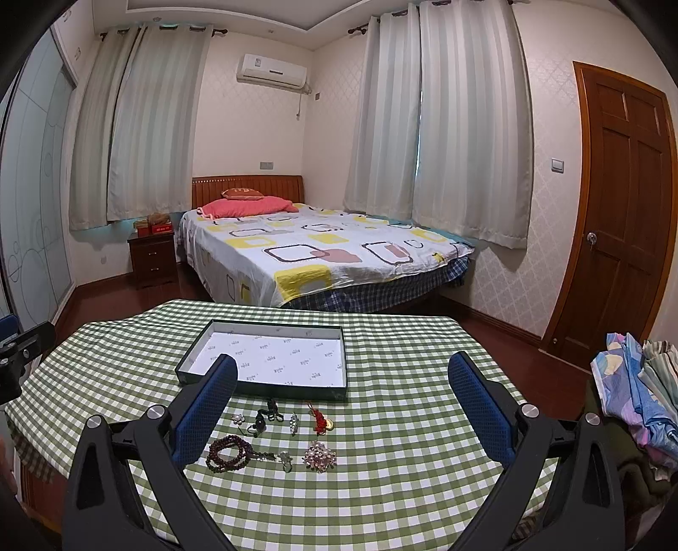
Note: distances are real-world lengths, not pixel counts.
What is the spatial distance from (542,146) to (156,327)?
2.101 metres

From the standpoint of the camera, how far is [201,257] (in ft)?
5.018

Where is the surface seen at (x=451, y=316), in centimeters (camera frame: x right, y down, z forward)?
(79.0, 24.1, 177.4)

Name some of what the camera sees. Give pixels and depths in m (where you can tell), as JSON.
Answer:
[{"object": "bead bracelet", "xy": [229, 452]}, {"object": "crystal brooch", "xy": [319, 456], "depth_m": 0.307}, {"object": "wooden door", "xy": [623, 204]}, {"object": "ring", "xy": [286, 460]}, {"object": "red tassel charm", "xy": [321, 420], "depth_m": 0.374}]

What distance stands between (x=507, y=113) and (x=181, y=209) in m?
2.820

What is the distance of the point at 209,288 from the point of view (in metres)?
1.463

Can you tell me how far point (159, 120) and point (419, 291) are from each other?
8.800ft

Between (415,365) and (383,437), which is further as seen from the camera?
(415,365)

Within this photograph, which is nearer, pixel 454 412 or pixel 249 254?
pixel 454 412

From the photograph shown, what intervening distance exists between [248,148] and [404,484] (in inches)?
120.64

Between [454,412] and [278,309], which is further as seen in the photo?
[278,309]

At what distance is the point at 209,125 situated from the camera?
2.078m

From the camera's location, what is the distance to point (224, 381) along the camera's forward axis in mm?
96

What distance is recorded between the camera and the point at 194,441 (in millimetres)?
65

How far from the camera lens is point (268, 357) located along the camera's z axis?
53.0 centimetres

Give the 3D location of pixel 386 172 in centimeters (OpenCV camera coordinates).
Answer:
(35.9, -92.7, 200.8)

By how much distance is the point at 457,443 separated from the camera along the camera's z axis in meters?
0.331

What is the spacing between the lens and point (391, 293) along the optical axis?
1.186 metres
